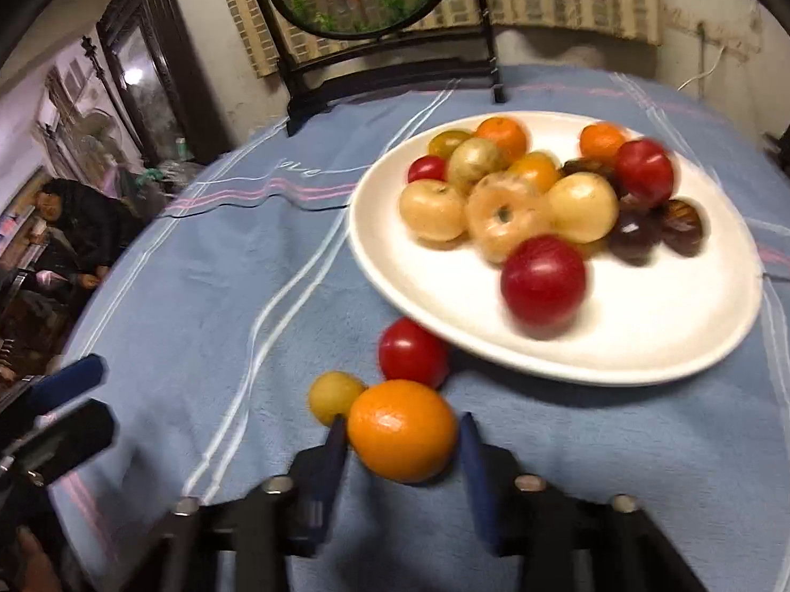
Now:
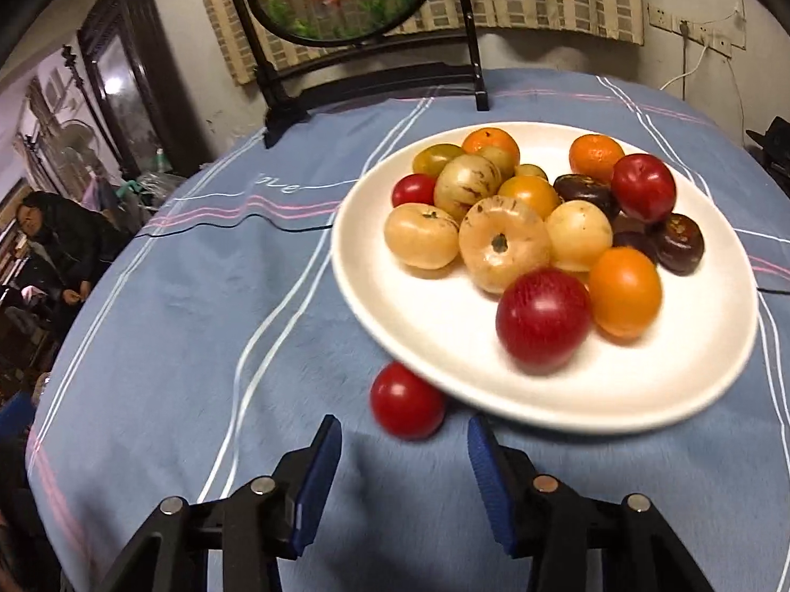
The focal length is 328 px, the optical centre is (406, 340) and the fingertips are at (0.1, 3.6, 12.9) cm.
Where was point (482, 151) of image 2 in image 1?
[493, 136]
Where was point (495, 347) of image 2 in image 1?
[499, 309]
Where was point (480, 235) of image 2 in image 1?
[485, 207]
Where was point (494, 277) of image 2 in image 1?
[498, 245]
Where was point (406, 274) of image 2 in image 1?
[418, 246]
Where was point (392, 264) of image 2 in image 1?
[404, 237]
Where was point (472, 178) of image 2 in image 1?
[481, 158]
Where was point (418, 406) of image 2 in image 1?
[424, 357]
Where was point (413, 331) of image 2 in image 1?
[423, 293]
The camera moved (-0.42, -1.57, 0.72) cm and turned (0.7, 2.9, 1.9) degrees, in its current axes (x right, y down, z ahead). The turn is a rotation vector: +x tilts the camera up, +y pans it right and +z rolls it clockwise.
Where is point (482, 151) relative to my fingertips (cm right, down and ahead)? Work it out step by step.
In image 1: (493, 136)
Lens distortion: too large to triangulate
Estimated depth ≈ 18.1 cm
Right of the camera ≈ 4.9 cm
Down from the camera ≈ -12.1 cm
Offset = (right, down, depth) − fingertips = (4.9, -12.1, 18.1) − (0.1, 3.6, 12.9) = (4.8, -15.7, 5.2) cm
If I closed now, would that point be between the fingertips? no
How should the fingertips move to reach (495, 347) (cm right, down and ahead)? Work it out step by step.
In image 1: (499, 309)
Lens distortion: small
Corrected for the turn = (499, 309) rotated by (-0.7, -2.9, -1.9) degrees = (480, 311)
Shift in y = 311 − 347 = -36 px
Pixels from centre = 311 − 340 = -29 px
Depth = (focal length × move down − pixels from centre × move ahead) ÷ shift = (328 × (-1.57) − (-29) × 0.72) ÷ (-36) = (-514.96 − (-20.88)) ÷ (-36) = -494.08 ÷ (-36) = 13.7 cm
Right of the camera = (x − centre x) × depth ÷ focal length = (495 − 406) × 13.7 ÷ 328 = 3.7 cm
Down from the camera = (y − centre y) × depth ÷ focal length = (347 − 340) × 13.7 ÷ 328 = 0.3 cm
Offset = (right, down, depth) − fingertips = (3.7, 0.3, 13.7) − (0.1, 3.6, 12.9) = (3.6, -3.3, 0.8) cm
If I closed now, would that point be between the fingertips? no
